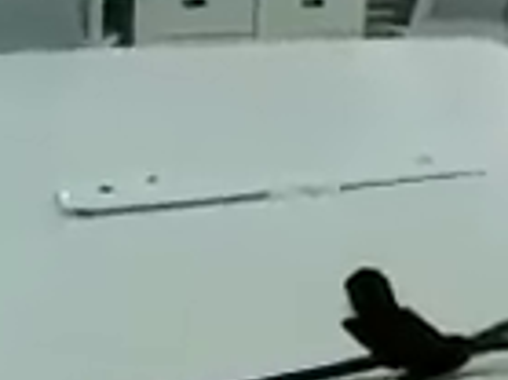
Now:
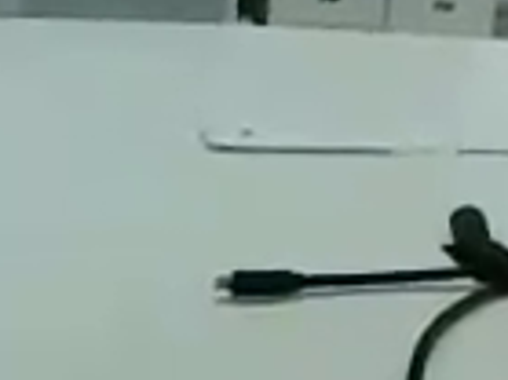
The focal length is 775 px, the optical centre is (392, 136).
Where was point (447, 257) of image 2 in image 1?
[352, 339]
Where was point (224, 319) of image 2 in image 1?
out of view
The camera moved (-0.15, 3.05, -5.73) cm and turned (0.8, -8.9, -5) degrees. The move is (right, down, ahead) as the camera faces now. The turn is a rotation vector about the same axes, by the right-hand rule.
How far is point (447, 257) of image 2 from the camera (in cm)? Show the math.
In image 1: (352, 339)
Lens distortion: small
With the camera's turn undone = (352, 339) rotated by (-0.8, 8.9, 5) degrees = (454, 352)
Disparity in y = 352 − 257 = 95 px
Pixels from centre = 352 − 136 = 216 px
Depth = (focal length × move down − pixels from centre × move ahead) / disparity = (775 × 3.05 − 216 × (-5.73)) / 95 = (2363.75 − (-1237.68)) / 95 = 3601.43 / 95 = 37.9 cm
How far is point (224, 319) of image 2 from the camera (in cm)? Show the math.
In image 1: out of view, so can't triangulate
Depth by eye ≈ 29.7 cm
